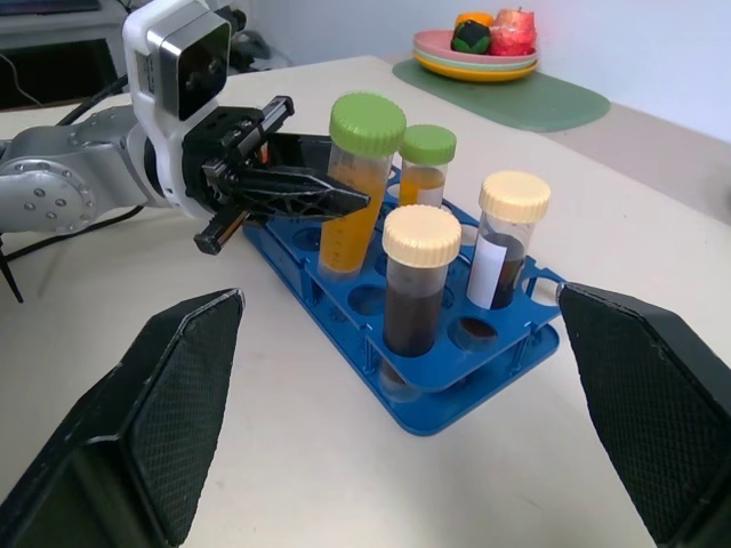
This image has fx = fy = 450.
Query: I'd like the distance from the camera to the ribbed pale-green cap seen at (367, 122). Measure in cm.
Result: 21.5 cm
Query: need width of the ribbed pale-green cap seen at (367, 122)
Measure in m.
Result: 0.036 m
